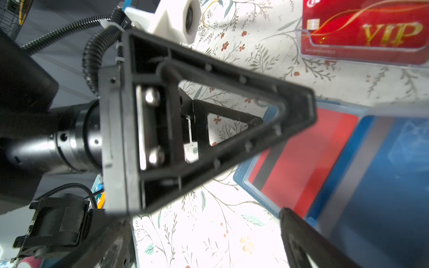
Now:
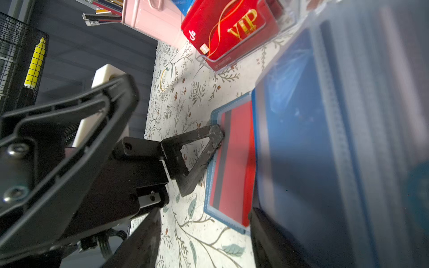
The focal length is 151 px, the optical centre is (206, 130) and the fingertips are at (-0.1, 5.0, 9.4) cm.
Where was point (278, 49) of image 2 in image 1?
[404, 83]
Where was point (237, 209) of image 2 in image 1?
[284, 201]
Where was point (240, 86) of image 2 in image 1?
[329, 90]
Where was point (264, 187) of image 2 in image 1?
[325, 212]
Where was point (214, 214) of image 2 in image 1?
[248, 188]
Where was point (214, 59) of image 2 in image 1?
[315, 43]
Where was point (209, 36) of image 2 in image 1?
[333, 16]
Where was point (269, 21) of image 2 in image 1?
[425, 49]
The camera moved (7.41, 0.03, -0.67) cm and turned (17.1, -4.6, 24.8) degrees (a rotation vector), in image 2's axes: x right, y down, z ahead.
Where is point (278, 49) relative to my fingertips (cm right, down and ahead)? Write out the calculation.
In image 1: (404, 83)
Lens distortion: small
With the camera's turn undone = (404, 83) rotated by (-17.1, 4.6, -24.8) degrees = (382, 48)
Parallax in x = 382 − 278 = 104 px
Pixels from centre = 382 − 206 = 176 px
Depth = (focal length × move right − pixels from centre × move ahead) ÷ parallax = (151 × 7.41 − 176 × (-0.67)) ÷ 104 = (1118.91 − (-117.92)) ÷ 104 = 1236.83 ÷ 104 = 11.9 cm
Right of the camera ≈ 5.7 cm
Down from the camera ≈ -6.0 cm
Offset = (right, down, depth) − fingertips = (5.7, -6.0, 11.9) − (-0.1, 5.0, 9.4) = (5.8, -11.0, 2.5) cm
Between the fingers? no
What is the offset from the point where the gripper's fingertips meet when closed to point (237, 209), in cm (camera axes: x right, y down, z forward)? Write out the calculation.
In image 1: (284, 201)
Lens distortion: small
With the camera's turn undone = (284, 201) rotated by (-17.1, 4.6, -24.8) degrees = (355, 215)
Parallax in x = 355 − 237 = 118 px
Pixels from centre = 355 − 206 = 149 px
Depth = (focal length × move right − pixels from centre × move ahead) ÷ parallax = (151 × 7.41 − 149 × (-0.67)) ÷ 118 = (1118.91 − (-99.83)) ÷ 118 = 1218.74 ÷ 118 = 10.3 cm
Right of the camera ≈ 2.1 cm
Down from the camera ≈ 5.0 cm
Offset = (right, down, depth) − fingertips = (2.1, 5.0, 10.3) − (-0.1, 5.0, 9.4) = (2.2, 0.0, 0.9) cm
Between the fingers? maybe
